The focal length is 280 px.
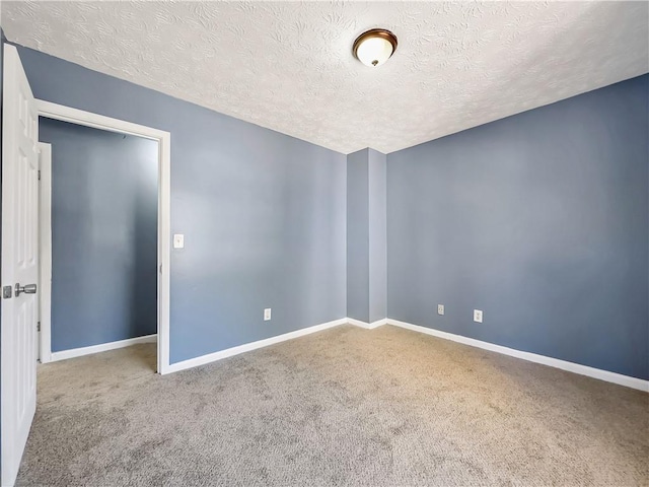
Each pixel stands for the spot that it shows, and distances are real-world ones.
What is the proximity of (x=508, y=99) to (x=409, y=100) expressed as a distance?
87cm

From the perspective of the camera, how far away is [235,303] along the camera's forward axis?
282 centimetres

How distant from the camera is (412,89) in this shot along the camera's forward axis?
2.29 metres

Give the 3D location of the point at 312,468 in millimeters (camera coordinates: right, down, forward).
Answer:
(-57, 1104, 1393)

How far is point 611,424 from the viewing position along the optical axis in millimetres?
1724

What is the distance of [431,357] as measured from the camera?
2734mm

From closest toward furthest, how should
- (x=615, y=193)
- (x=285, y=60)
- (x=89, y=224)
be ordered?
(x=285, y=60) < (x=615, y=193) < (x=89, y=224)

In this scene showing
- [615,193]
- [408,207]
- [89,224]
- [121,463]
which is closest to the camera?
[121,463]

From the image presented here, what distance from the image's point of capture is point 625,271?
2.22 meters

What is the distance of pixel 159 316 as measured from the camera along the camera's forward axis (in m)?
2.36

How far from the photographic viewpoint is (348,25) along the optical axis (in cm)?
162

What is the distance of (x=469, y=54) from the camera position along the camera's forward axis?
6.10 feet

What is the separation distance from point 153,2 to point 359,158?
270 centimetres

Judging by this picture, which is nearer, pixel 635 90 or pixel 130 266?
pixel 635 90

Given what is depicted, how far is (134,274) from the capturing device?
318cm

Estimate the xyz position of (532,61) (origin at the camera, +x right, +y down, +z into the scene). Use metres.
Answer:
(1.43, -1.25, 1.94)

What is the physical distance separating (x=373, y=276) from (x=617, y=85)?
2.79 metres

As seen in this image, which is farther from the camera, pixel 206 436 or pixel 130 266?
pixel 130 266

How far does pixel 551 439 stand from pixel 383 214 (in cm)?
278

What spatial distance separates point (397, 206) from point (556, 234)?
1727mm

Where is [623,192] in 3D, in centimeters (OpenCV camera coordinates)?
(235, -40, 223)

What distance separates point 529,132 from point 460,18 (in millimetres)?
1650

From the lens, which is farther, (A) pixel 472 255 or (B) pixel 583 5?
(A) pixel 472 255
